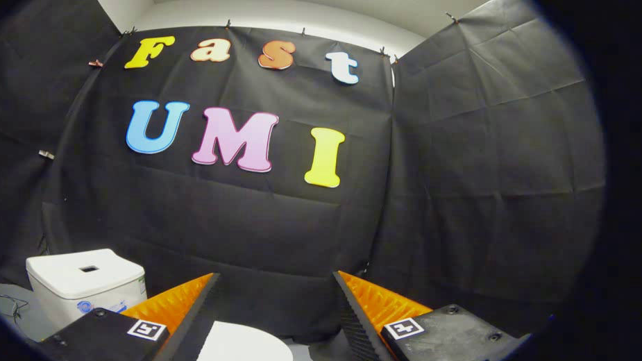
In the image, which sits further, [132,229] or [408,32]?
[408,32]

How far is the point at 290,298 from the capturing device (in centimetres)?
95.8

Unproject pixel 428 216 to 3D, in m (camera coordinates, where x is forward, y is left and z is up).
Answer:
(0.830, -0.448, -0.169)

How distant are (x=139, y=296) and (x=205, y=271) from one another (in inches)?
16.68

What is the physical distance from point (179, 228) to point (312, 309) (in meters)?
0.819

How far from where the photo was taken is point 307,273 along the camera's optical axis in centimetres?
98.2

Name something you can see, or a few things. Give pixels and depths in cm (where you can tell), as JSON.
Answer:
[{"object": "white tank", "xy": [86, 280]}, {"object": "toilet lid", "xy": [241, 355]}, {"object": "black cloth wall", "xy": [246, 227], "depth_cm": 93.2}]

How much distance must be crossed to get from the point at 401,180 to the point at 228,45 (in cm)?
126.8

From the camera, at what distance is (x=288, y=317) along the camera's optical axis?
3.126 ft

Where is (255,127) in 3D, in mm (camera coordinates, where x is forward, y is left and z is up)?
(979, 300, 284)

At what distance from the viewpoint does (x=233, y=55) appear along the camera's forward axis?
39.30 inches

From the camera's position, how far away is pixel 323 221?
1013 mm

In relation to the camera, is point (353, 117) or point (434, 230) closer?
point (434, 230)

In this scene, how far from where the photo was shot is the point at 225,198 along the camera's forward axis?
3.023ft

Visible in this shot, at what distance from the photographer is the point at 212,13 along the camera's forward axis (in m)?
1.008

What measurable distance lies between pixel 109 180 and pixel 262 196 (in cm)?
83.9

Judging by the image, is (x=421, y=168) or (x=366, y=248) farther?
(x=366, y=248)

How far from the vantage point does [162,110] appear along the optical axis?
872 mm
